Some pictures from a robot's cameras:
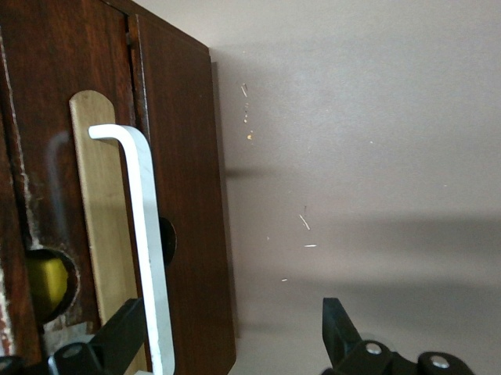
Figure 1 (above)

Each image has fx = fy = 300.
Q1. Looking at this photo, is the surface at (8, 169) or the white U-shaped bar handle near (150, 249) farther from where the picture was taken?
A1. I think the white U-shaped bar handle near (150, 249).

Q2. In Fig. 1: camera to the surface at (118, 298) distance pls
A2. It's 18.5cm away.

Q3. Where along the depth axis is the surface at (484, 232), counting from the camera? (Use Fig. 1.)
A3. Depth: 24.0cm.

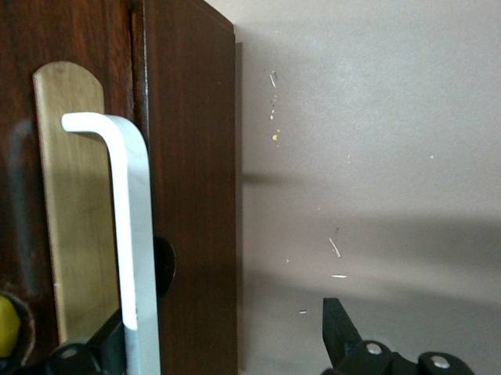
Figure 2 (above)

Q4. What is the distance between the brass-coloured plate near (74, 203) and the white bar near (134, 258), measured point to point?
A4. Estimated: 3.8cm.

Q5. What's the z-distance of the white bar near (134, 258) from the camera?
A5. It's roughly 11.8cm from the lens.

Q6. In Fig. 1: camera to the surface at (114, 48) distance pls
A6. Roughly 19.6cm from the viewpoint.

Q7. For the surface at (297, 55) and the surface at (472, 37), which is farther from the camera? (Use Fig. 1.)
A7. My answer is the surface at (297, 55).

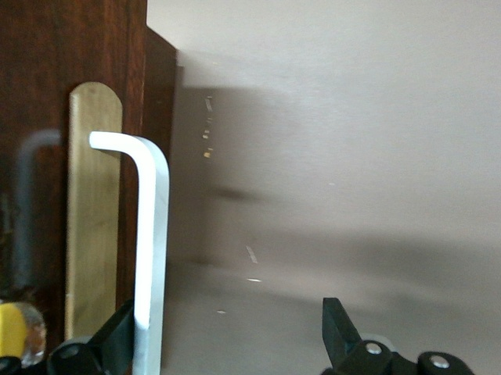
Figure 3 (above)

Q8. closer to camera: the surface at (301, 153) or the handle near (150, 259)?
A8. The handle near (150, 259), it seems.

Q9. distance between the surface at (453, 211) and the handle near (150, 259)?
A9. It's about 22.3cm.

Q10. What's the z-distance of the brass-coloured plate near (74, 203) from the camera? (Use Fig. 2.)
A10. 12.9cm, roughly.

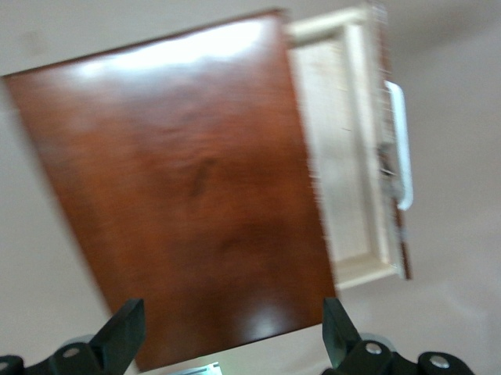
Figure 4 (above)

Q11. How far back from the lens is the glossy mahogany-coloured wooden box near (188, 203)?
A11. About 30.6cm from the camera.

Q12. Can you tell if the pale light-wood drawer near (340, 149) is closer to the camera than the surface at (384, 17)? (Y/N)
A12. Y

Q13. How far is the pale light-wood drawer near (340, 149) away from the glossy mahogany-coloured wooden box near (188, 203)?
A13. Roughly 21.2cm.

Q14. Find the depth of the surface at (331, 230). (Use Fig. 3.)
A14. It's about 25.6cm away.

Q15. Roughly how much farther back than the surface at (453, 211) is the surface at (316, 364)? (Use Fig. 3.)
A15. 3.7cm behind.

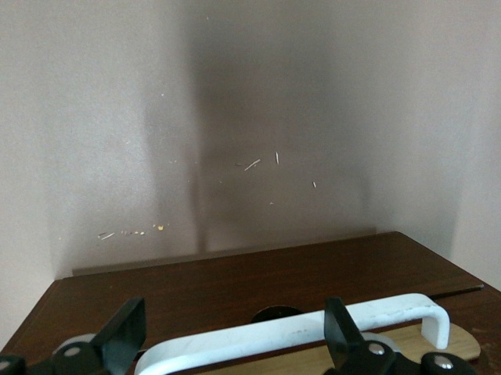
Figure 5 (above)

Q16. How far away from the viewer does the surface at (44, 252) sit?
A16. Roughly 25.4cm.

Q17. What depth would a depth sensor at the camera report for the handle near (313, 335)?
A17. Estimated at 14.6cm.

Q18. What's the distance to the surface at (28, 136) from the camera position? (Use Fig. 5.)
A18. I'd say 23.0cm.

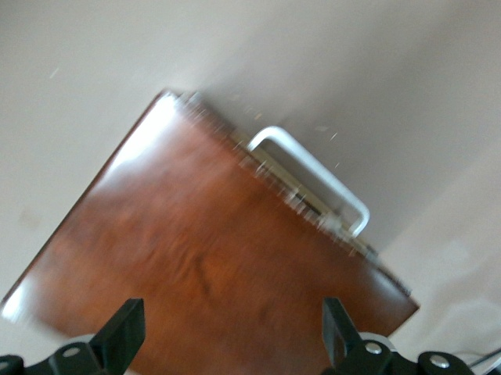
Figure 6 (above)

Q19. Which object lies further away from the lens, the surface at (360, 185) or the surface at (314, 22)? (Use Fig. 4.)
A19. The surface at (360, 185) lies farther out.

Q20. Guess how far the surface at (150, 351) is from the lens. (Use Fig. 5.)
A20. 13.8cm, roughly.

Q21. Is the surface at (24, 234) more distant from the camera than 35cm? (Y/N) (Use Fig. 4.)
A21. Y

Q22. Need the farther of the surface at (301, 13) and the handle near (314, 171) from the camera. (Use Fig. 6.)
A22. It's the handle near (314, 171).

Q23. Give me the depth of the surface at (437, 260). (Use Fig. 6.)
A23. I'd say 55.6cm.

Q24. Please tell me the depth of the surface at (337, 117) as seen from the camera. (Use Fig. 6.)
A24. Close to 46.6cm.

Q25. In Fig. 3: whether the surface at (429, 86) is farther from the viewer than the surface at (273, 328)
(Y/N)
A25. N

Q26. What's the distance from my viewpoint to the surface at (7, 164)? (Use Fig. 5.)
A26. Its depth is about 23.1cm.

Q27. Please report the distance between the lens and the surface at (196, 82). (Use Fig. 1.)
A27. It's 27.7cm away.

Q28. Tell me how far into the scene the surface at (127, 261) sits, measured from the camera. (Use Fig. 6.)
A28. Close to 28.2cm.

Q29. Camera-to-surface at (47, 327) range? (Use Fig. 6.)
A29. It's about 29.6cm away.

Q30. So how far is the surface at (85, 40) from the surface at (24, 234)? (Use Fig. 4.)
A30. The distance is about 33.4cm.

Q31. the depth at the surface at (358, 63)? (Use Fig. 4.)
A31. 32.9cm, roughly.

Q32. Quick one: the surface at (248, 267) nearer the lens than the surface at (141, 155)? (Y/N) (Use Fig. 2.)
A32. N

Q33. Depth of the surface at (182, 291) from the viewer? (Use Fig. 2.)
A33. Its depth is about 19.5cm.

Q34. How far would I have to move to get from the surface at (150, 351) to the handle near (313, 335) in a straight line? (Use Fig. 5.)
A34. Roughly 7.7cm in a straight line.

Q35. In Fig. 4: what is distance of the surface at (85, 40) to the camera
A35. Roughly 43.9cm.

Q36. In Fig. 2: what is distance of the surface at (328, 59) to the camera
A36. Roughly 22.2cm.

